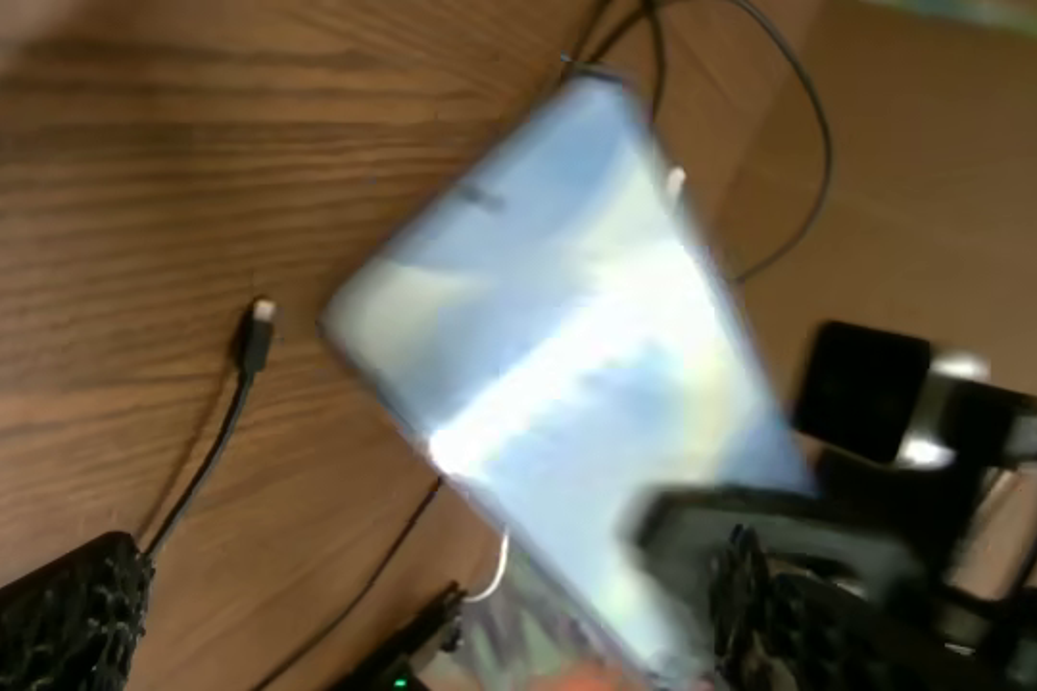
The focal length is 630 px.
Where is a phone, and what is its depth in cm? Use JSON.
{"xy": [571, 384], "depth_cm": 12.7}
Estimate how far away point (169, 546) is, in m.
0.272
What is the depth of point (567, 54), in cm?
33.8
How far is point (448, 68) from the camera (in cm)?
26.6
